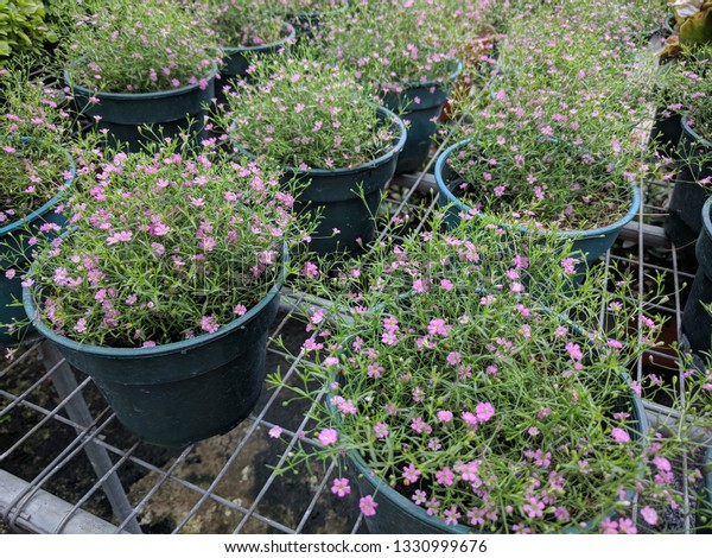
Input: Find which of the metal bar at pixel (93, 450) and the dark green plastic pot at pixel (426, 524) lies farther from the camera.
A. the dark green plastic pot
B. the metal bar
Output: B. the metal bar
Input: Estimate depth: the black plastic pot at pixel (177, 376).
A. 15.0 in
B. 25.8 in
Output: B. 25.8 in
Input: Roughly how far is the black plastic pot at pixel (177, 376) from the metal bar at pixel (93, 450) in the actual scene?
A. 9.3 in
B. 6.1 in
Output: B. 6.1 in
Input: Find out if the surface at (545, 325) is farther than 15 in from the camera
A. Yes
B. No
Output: A. Yes
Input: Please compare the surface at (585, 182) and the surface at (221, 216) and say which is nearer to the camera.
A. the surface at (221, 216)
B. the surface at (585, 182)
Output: A. the surface at (221, 216)
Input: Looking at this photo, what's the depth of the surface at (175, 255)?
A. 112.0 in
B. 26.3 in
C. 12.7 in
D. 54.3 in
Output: B. 26.3 in
